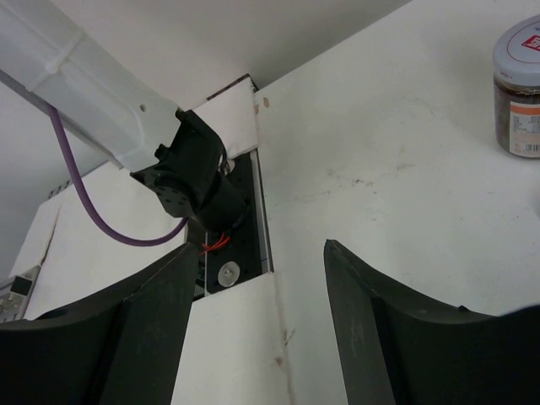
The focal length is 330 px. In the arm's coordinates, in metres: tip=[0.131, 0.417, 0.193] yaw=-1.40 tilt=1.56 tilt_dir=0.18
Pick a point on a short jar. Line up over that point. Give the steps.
Short jar: pixel (518, 89)
Where the gripper would land: (369, 348)
Error right in the image: about 0.156 m
Error up in the image: about 0.127 m
Image right, in the arm's axes = (cos(yaw), sin(yaw)) = (cos(-1.40), sin(-1.40)) = (0.170, -0.985)
Image up, in the arm's axes = (-sin(yaw), cos(yaw)) = (0.985, 0.170)
Move = error right * image right + error up * image up = 0.156 * (0.170, -0.985) + 0.127 * (0.985, 0.170) = (0.152, -0.132) m
Target = tip + move = (0.131, 0.417) + (0.152, -0.132) = (0.283, 0.285) m
Distance to move = sqrt(0.152^2 + (-0.132)^2) = 0.201 m
Lined up already (within 0.02 m)? 0.201 >= 0.02, so no
